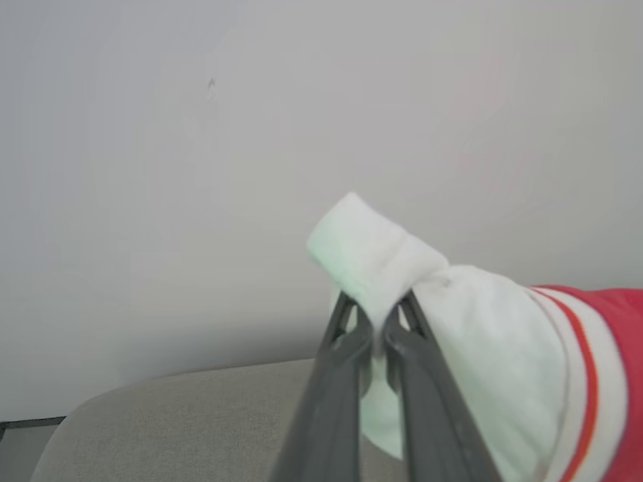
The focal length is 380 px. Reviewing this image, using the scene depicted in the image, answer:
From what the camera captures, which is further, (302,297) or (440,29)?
(302,297)

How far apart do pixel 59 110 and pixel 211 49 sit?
0.16 meters

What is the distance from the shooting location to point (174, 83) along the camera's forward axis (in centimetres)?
35.9

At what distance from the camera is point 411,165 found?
0.41m

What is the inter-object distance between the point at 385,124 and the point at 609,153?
0.28 metres

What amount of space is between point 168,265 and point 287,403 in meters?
0.23

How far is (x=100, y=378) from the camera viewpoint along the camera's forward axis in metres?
0.69

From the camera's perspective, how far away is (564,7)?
30.4 centimetres

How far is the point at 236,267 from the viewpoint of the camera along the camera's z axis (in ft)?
1.70

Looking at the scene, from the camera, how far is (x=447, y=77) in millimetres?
349

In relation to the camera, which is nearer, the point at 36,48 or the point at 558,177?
the point at 36,48

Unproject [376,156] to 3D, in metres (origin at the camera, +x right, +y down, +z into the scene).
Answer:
(0.060, -0.092, 0.408)

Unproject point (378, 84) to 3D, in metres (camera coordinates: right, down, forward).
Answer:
(0.054, -0.151, 0.355)

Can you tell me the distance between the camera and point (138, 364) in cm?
66.8

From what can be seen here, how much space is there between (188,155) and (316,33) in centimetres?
18.0

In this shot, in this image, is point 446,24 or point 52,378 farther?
point 52,378

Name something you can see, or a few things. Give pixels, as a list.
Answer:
- white cuff [481, 343]

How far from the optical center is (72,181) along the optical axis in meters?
0.43
